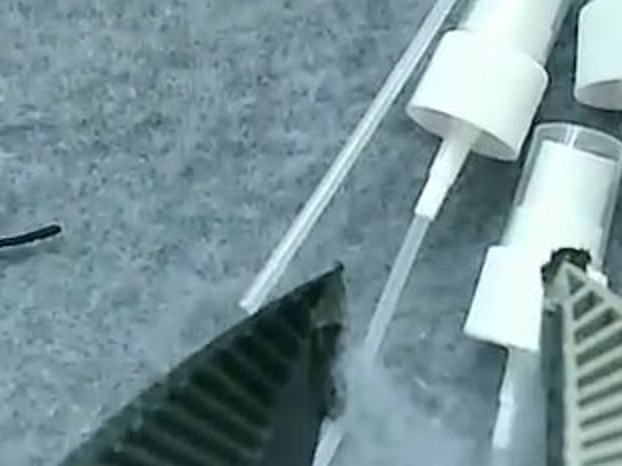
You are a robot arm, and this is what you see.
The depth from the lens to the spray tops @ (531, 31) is 16.3 cm.
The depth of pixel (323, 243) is 18.2 cm.
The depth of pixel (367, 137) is 18.0 cm.
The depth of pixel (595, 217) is 15.9 cm.
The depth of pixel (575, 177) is 15.9 cm.
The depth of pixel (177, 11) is 19.5 cm.
